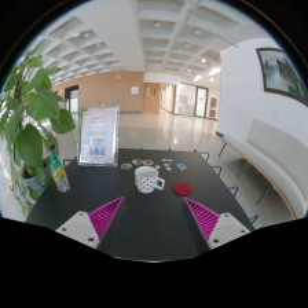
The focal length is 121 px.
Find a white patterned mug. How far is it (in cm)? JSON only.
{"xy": [149, 179], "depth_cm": 43.2}
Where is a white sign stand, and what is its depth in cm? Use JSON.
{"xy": [98, 138], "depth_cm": 60.7}
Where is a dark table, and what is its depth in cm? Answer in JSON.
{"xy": [138, 220], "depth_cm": 34.1}
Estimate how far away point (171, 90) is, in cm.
692.1
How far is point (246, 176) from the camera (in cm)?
125.3
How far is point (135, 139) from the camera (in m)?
2.519
